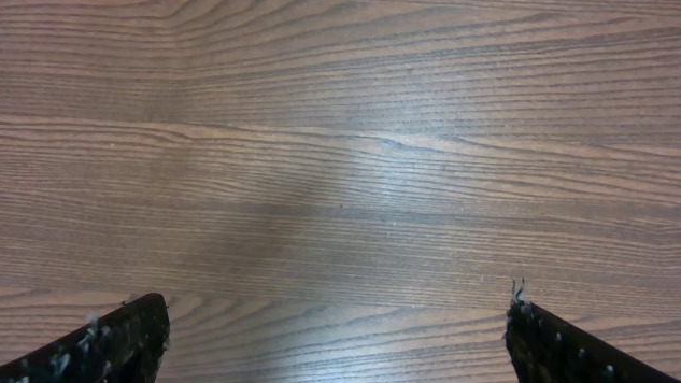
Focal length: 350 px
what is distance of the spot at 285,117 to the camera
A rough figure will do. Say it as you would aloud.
Thirteen inches.
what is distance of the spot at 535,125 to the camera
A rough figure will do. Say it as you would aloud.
Thirteen inches.
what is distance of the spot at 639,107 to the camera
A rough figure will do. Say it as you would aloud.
Thirteen inches.
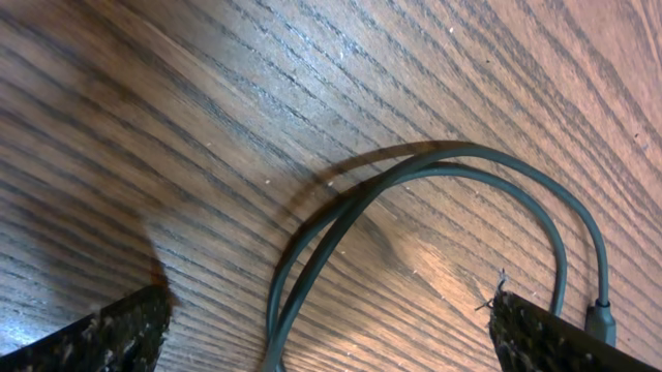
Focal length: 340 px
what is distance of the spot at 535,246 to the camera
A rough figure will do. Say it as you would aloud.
Six inches.
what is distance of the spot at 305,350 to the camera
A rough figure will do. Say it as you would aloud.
Five inches.
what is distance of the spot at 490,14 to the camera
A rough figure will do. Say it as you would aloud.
Four inches.
